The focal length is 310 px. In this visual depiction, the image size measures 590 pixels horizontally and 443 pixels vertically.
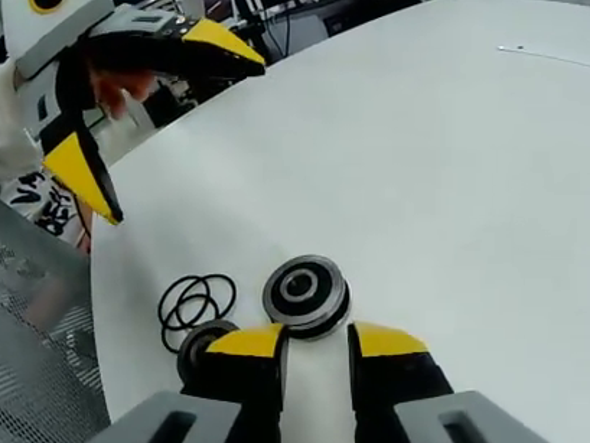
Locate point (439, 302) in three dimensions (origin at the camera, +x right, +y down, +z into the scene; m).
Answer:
(0.068, 0.040, 0.131)

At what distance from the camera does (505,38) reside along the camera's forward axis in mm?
336

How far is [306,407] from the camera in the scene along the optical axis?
0.118m

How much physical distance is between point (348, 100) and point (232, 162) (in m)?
0.151

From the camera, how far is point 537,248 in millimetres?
123

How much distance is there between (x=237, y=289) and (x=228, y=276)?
15mm

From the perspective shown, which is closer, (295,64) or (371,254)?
(371,254)

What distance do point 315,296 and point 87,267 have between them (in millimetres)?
282

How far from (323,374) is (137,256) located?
20.2 cm

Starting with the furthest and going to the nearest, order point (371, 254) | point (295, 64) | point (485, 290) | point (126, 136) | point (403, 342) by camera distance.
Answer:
point (126, 136), point (295, 64), point (371, 254), point (485, 290), point (403, 342)

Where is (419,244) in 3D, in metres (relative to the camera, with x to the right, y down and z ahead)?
(0.068, 0.014, 0.159)

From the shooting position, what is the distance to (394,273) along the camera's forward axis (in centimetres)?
15.3

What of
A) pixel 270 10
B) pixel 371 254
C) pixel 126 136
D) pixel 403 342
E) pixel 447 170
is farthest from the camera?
pixel 126 136

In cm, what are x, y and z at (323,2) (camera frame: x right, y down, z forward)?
(20.2, -159.3, 181.3)

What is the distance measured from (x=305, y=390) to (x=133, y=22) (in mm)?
218

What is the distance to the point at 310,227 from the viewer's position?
20.2 centimetres

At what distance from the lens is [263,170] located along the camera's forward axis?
28.0cm

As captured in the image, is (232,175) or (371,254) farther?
(232,175)

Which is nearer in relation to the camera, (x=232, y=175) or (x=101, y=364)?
(x=101, y=364)

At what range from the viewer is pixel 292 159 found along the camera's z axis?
27.7 centimetres

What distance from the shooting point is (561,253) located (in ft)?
0.371

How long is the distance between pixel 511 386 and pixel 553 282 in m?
0.056

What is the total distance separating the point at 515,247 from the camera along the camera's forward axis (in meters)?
0.130
